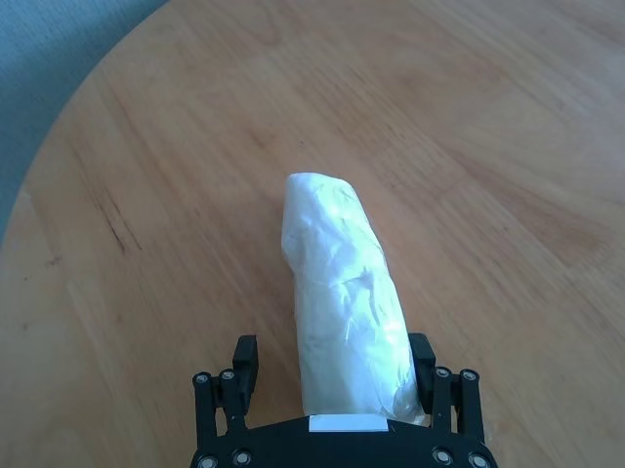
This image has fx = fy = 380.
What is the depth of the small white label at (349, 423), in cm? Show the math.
Real size ~ 2.1 cm
Opposite edges: (310, 423), (387, 423)
Size in the image = 387 - 310 = 77 px
Depth = focal length * real size / size in the image = 380 * 2.1 / 77 = 10.4 cm
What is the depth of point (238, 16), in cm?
30.1
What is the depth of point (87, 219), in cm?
22.6
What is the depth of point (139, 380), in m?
0.186
